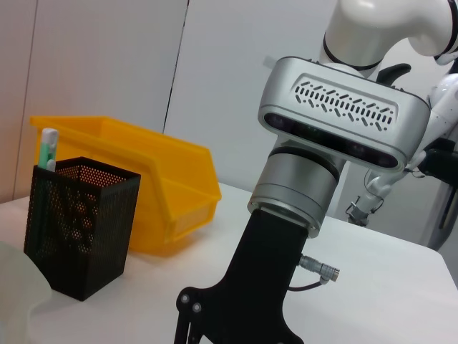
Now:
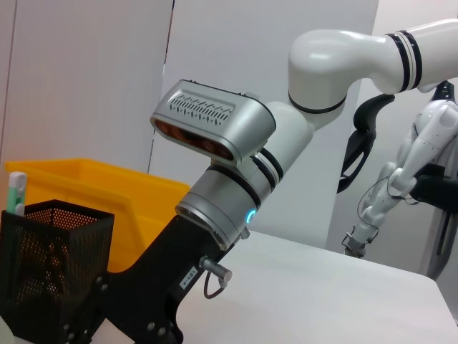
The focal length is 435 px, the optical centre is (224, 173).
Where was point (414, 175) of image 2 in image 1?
[424, 149]
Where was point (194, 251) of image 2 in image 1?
moved
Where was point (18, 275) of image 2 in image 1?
[48, 228]
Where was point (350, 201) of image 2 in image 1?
[356, 171]
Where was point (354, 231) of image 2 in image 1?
[359, 200]
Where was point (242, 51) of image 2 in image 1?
[265, 14]
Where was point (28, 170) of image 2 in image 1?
[53, 126]
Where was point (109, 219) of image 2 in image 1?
[136, 179]
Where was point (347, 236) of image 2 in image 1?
[351, 205]
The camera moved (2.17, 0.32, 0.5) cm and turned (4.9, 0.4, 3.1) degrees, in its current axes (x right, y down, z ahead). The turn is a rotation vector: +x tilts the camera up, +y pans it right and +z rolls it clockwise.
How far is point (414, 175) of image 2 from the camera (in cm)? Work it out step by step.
Match in image 1: (424, 149)
Lens distortion: small
Without the rotation = (424, 149) rotated by (-4.9, -0.4, -3.1) degrees = (419, 176)
Shift in x = 419 - 414 = 5 px, too small to triangulate
Estimated depth ≈ 183.2 cm
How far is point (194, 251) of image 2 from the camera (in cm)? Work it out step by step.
Match in image 1: it moved, so can't triangulate
Estimated depth ≈ 32.6 cm
